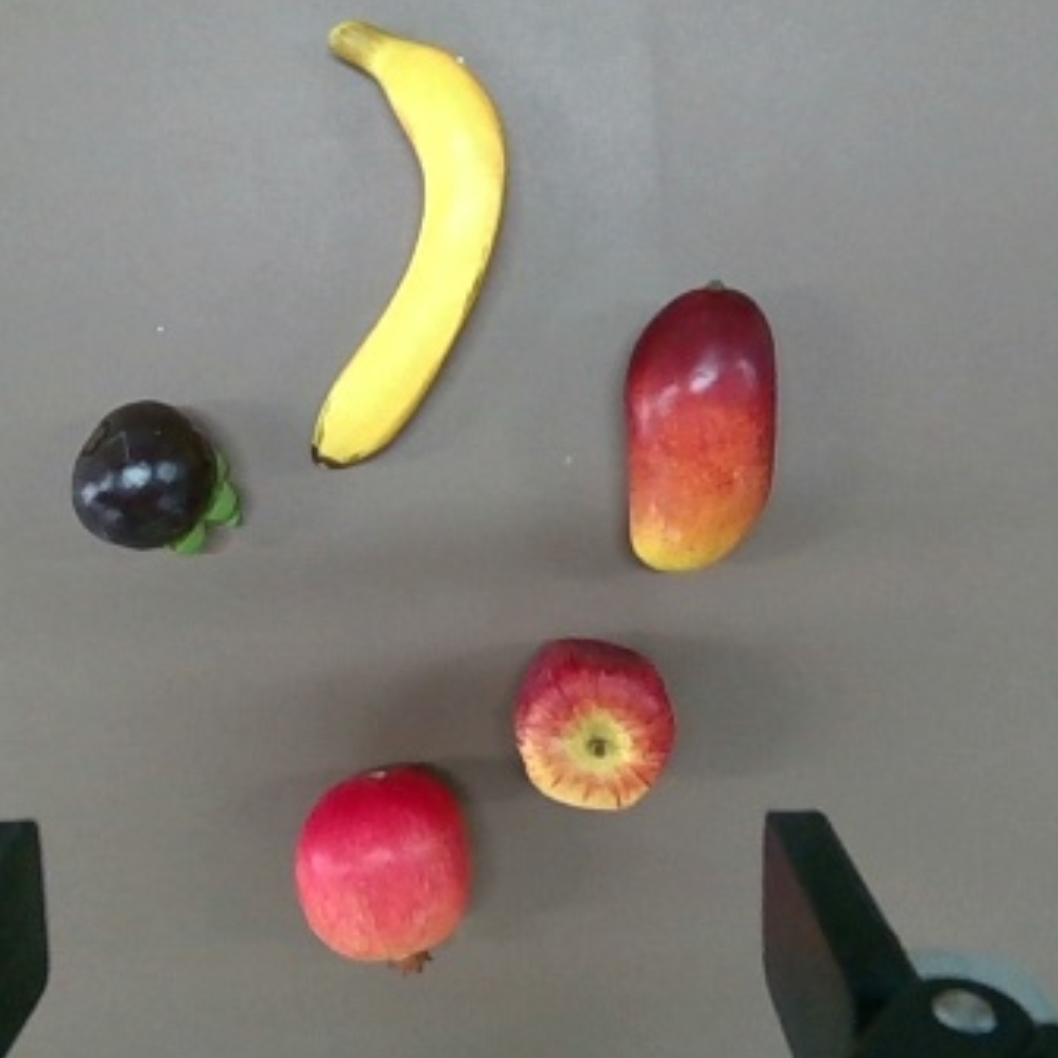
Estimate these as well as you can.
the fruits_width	75 mm.
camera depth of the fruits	506 mm.
